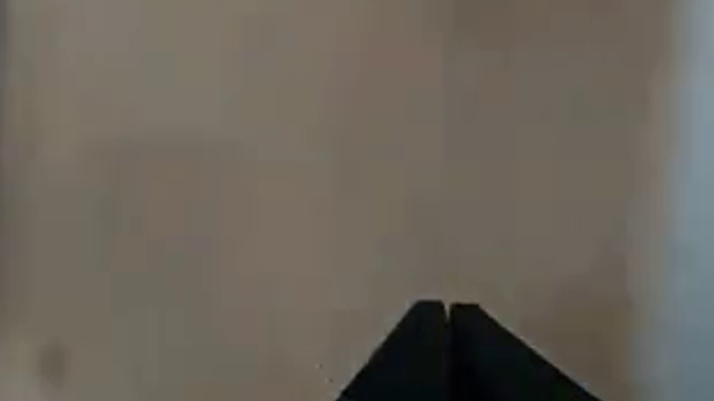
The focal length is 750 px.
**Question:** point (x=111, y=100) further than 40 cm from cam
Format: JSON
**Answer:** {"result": false}

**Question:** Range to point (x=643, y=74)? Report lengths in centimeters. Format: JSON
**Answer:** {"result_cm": 14.5}

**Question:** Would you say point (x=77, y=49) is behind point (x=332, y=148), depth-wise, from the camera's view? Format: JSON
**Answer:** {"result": true}

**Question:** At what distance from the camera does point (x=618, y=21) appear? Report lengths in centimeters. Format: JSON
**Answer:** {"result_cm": 14.9}

